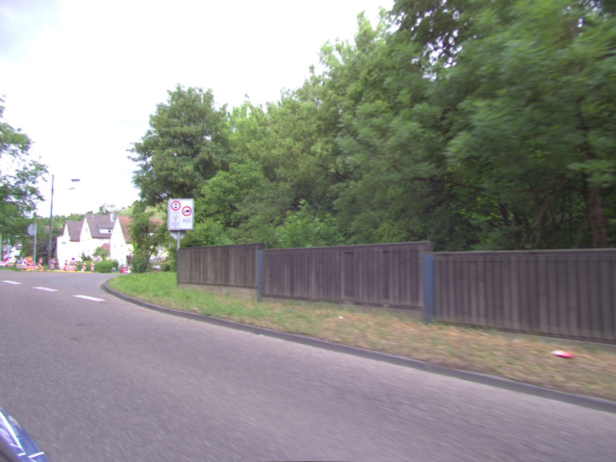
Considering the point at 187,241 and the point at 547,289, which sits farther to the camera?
the point at 187,241

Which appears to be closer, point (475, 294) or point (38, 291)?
point (475, 294)

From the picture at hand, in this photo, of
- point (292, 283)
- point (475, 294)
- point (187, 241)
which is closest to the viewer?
point (475, 294)

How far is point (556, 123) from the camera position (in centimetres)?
600

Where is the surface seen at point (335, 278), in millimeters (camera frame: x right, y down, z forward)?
(477, 812, 6713)

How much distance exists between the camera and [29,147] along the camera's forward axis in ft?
112

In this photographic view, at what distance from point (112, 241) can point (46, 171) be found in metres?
45.3

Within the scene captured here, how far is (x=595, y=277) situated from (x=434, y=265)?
1853 mm

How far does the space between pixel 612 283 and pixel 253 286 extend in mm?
6228

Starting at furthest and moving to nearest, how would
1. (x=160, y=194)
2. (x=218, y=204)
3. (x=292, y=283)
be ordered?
(x=160, y=194)
(x=218, y=204)
(x=292, y=283)

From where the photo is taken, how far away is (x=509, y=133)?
6.01 m

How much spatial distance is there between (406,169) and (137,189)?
28.8 metres

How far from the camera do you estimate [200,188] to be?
28659 mm

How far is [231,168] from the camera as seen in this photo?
3028 centimetres

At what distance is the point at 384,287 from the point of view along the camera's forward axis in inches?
237

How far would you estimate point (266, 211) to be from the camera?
24617 millimetres

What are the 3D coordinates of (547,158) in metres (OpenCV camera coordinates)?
(4.58, -1.34, 7.32)

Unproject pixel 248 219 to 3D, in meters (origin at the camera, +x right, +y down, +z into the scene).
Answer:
(-4.15, -0.79, 26.68)

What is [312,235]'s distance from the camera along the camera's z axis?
1693cm

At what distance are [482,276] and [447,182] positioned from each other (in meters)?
6.47

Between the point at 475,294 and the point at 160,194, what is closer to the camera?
the point at 475,294

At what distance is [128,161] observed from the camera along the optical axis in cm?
3192

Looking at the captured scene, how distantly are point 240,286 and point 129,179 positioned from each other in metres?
25.2
